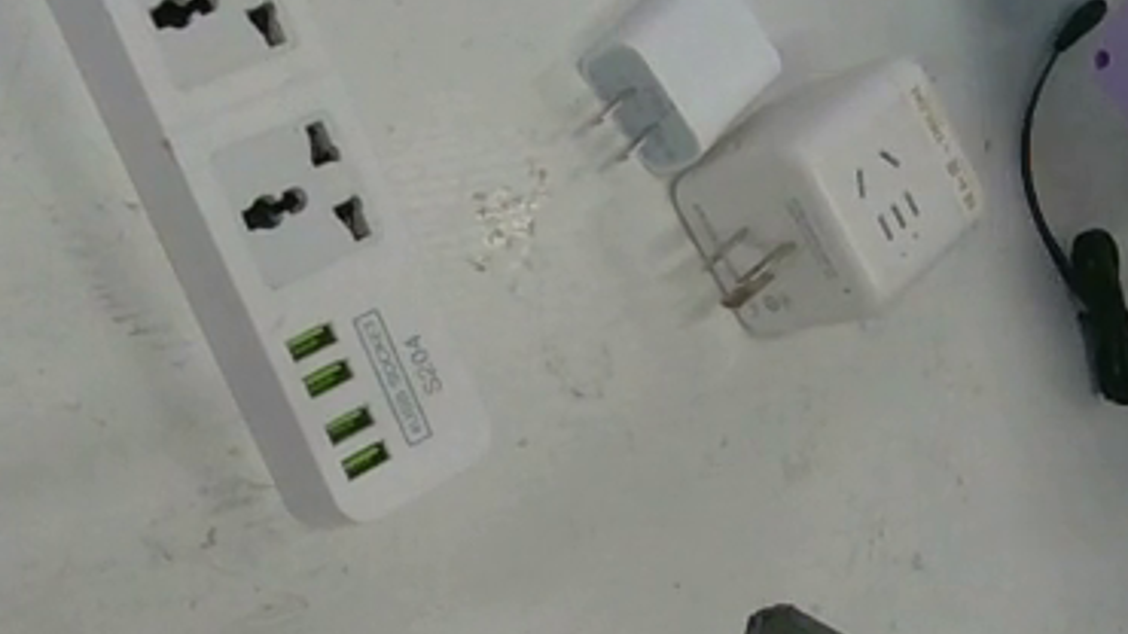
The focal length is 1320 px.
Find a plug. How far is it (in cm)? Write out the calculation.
Pixel: (833, 196)
Endpoints: (708, 264), (956, 140)
Size in the image = sqrt((956 - 708)^2 + (264 - 140)^2) = 277 px
Real size ≈ 7.6 cm
Depth = focal length * real size / size in the image = 1320 * 7.6 / 277 = 36.2 cm
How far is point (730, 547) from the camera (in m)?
0.409
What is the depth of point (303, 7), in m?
0.318
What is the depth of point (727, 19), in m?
0.377
